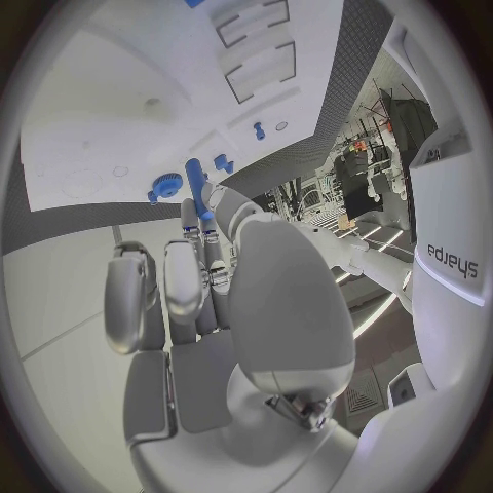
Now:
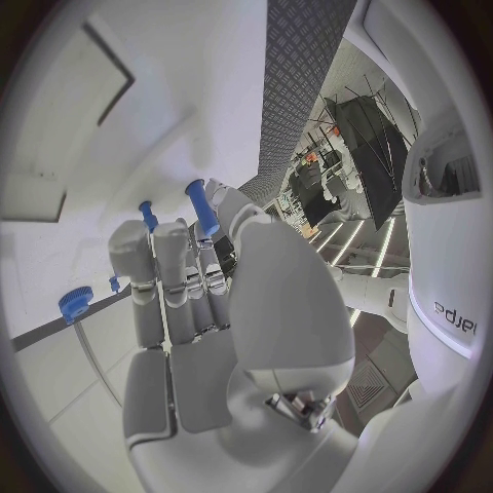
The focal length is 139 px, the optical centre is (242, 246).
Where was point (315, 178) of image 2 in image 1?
[362, 167]
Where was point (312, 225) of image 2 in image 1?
[350, 218]
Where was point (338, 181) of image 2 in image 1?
[384, 179]
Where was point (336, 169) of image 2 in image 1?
[384, 167]
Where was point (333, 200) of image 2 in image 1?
[376, 199]
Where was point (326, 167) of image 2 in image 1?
[373, 161]
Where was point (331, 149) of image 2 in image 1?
[381, 143]
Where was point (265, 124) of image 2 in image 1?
[327, 93]
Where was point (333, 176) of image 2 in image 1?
[380, 173]
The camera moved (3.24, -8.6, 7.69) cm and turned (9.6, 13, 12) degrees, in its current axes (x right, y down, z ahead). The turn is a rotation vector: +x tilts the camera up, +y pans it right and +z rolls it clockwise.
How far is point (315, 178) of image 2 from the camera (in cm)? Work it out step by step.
In image 1: (362, 167)
Lens distortion: too large to triangulate
Depth: about 159.1 cm
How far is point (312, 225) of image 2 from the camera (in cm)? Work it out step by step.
In image 1: (350, 218)
Lens distortion: too large to triangulate
Depth: about 265.9 cm
